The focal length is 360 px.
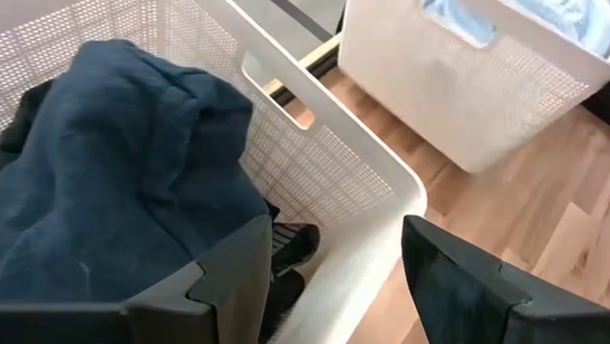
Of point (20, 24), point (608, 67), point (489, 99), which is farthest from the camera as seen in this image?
point (489, 99)

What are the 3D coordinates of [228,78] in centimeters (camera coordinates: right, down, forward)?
(-7.2, -8.7, 33.7)

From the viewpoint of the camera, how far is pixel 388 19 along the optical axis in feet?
1.460

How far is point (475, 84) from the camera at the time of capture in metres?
0.410

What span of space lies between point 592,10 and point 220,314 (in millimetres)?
549

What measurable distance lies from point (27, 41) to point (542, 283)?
12.95 inches

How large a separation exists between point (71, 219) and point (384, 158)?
203mm

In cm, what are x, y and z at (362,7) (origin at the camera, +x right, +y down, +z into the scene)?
(7.5, -21.2, 46.1)

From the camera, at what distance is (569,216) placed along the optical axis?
1.754 feet

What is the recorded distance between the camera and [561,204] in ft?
1.778

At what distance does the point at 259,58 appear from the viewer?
297 mm

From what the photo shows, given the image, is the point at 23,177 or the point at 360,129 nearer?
the point at 23,177

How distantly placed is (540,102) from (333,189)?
22.7cm

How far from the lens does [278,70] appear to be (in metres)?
0.293

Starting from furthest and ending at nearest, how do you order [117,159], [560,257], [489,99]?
[560,257] → [489,99] → [117,159]

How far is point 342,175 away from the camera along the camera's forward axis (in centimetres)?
31.6

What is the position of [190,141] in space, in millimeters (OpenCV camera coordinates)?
(-59, -16, 187)

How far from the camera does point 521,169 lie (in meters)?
0.560

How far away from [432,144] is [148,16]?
0.391m

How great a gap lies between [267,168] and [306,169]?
5.9 cm

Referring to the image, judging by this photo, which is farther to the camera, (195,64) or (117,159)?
(195,64)

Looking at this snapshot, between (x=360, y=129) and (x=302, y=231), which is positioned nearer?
(x=360, y=129)

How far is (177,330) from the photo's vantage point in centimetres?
4.3
